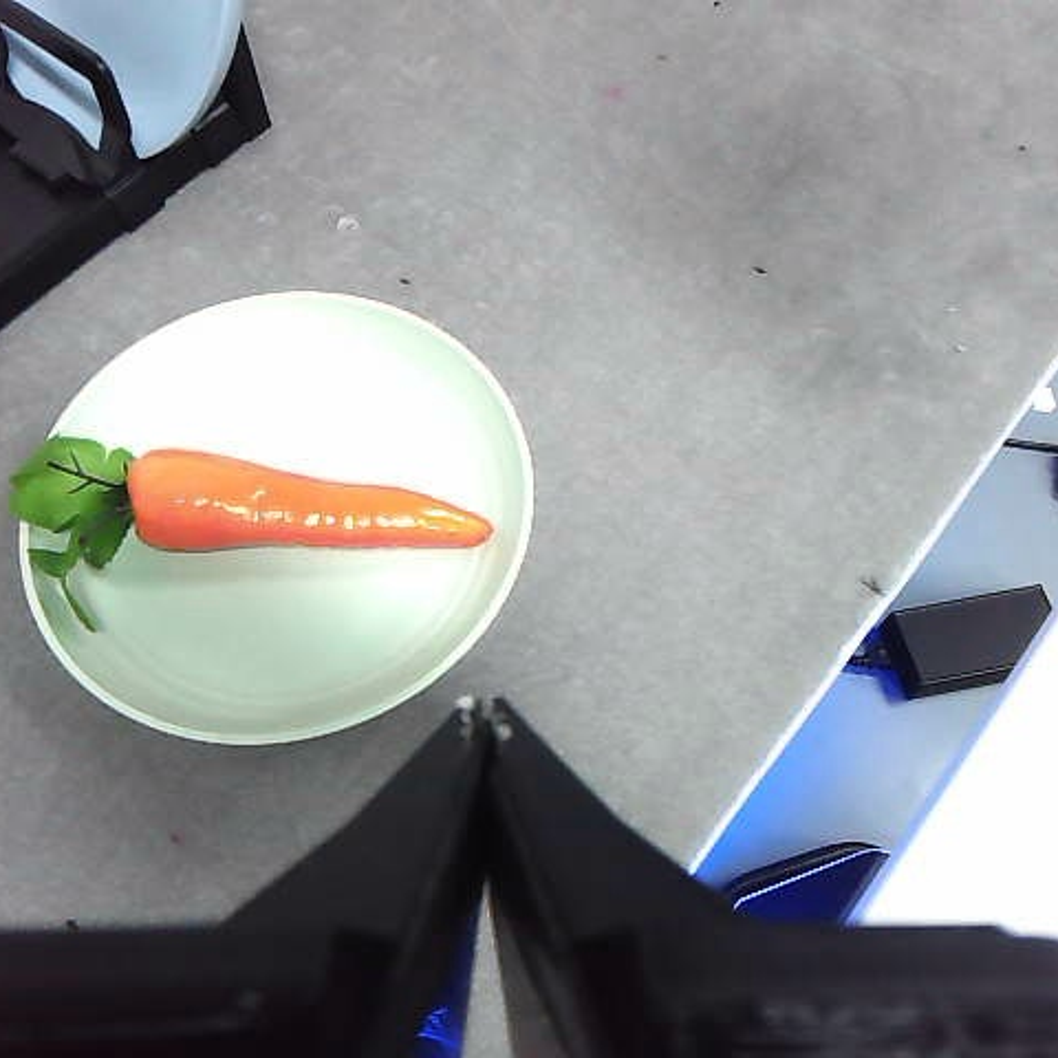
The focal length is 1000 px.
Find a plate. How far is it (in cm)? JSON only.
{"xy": [250, 644], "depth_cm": 39.7}
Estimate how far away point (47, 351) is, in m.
0.464
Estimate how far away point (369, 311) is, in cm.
42.9
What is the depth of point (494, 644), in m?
0.393
